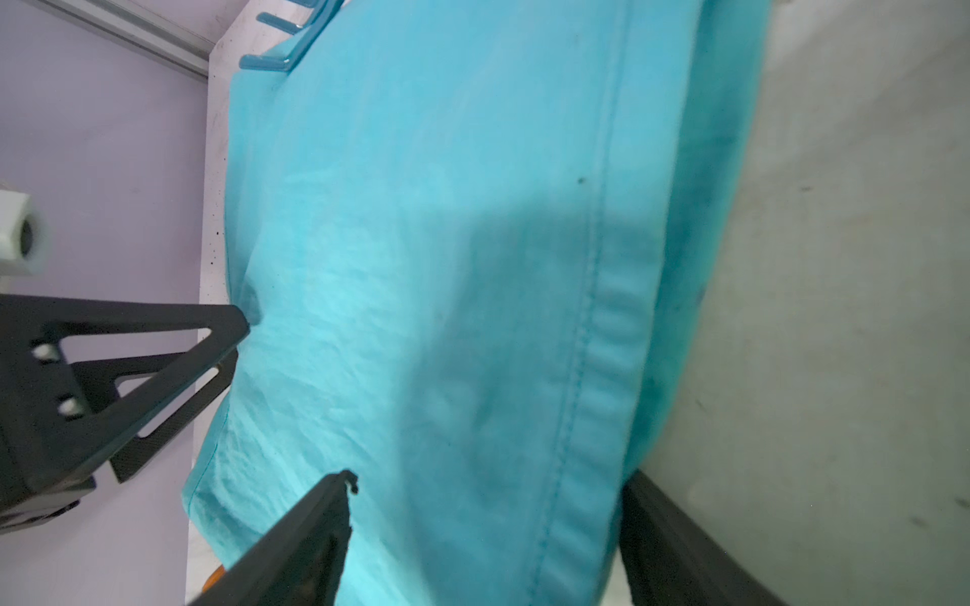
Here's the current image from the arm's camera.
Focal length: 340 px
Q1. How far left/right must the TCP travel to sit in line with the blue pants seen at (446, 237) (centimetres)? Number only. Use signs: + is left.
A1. +1.1

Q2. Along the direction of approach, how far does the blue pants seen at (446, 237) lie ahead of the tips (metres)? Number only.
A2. 0.040

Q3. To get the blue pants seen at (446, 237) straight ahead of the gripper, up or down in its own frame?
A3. up

